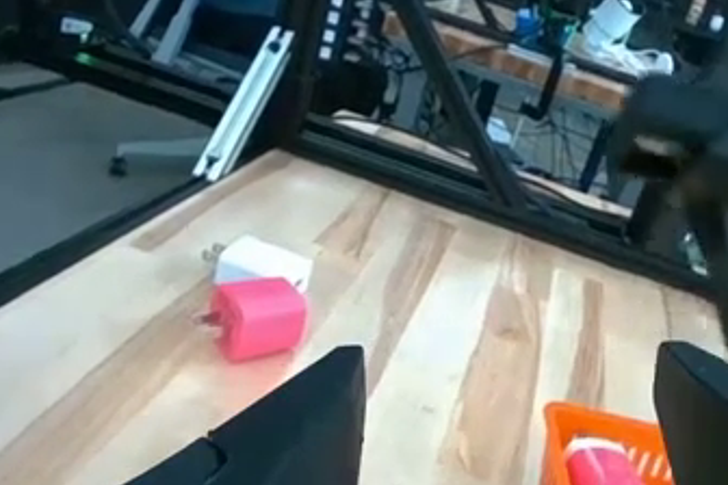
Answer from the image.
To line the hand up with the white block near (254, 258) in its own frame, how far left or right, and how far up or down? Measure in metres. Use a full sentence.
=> Aligning the claw with the white block near (254, 258) in the end effector's frame takes 0.134 metres to the left and 0.091 metres down.
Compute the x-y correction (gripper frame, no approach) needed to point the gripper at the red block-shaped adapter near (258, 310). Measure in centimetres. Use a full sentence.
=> The sideways and vertical offset from the gripper's axis to the red block-shaped adapter near (258, 310) is 11.4 centimetres to the left and 9.6 centimetres down.
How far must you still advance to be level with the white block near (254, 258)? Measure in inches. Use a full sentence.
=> The along-axis distance from the fingertips to the white block near (254, 258) works out to 11.8 inches.
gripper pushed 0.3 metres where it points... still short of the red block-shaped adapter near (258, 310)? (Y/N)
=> N.
